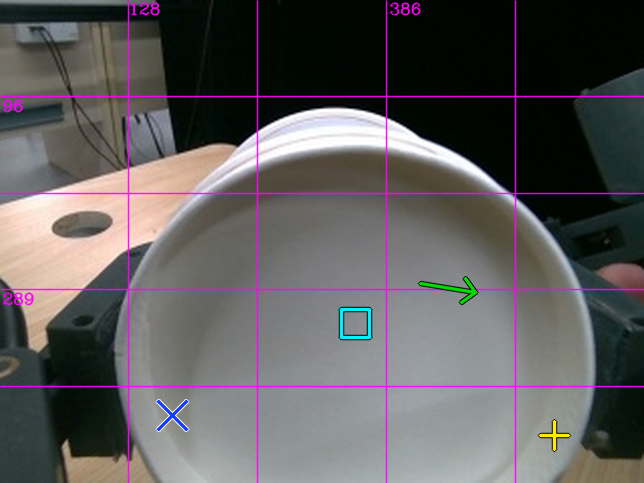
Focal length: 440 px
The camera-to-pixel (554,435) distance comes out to 3 in.
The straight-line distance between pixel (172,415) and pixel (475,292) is 2 in.
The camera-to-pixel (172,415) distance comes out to 3 in.
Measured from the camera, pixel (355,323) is 3 in away.
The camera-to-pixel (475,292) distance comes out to 3 in.
